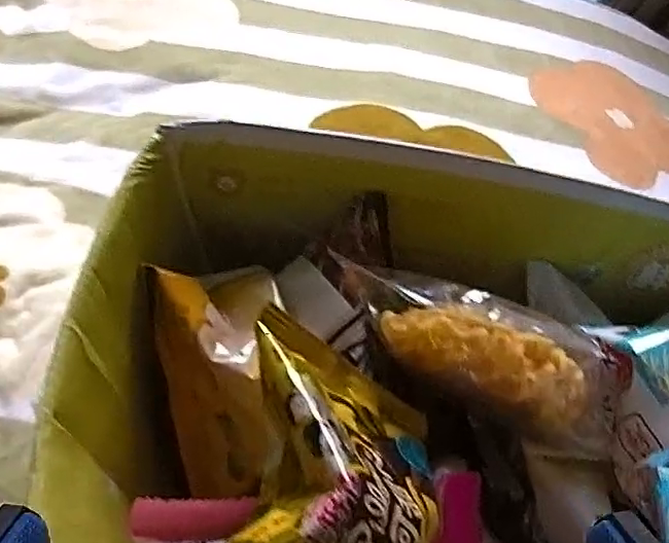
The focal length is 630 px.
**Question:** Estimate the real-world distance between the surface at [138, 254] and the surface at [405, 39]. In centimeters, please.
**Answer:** 80.4

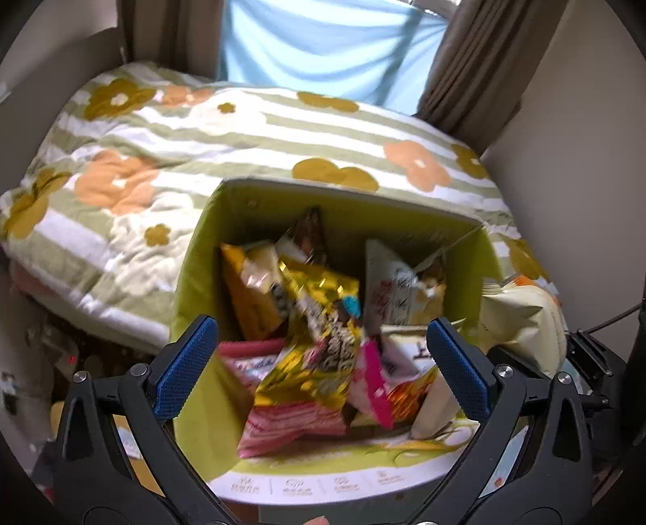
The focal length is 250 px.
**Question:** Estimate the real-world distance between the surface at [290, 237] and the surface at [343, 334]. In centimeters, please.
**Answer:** 10.8

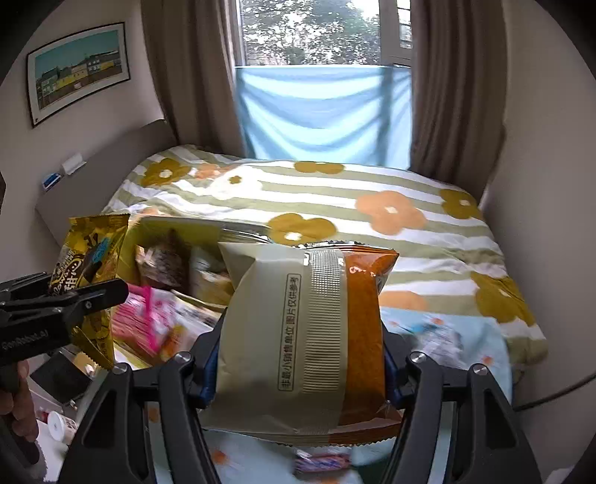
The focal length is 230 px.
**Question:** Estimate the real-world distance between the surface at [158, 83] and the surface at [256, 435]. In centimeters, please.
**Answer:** 193.3

